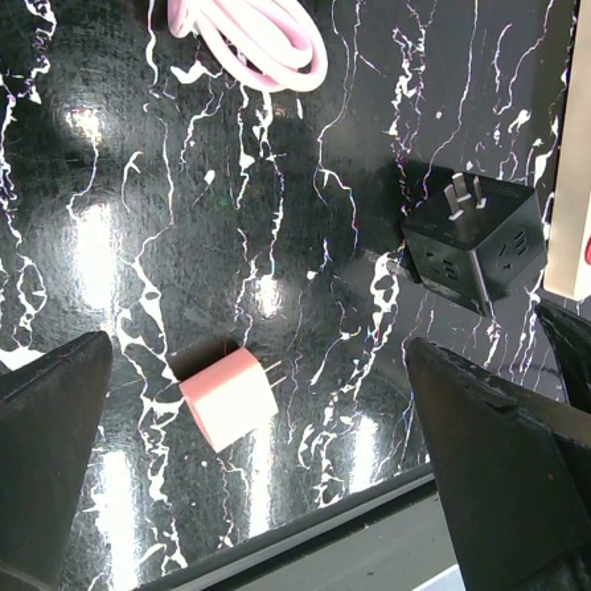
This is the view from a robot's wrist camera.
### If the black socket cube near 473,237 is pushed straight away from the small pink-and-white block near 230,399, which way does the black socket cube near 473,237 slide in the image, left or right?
Right.

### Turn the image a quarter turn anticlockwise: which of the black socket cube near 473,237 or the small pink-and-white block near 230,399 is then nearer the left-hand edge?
The black socket cube.

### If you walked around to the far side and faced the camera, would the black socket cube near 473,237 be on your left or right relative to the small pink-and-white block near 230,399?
Left.

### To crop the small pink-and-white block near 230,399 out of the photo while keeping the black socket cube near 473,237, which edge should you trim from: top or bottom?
Bottom.

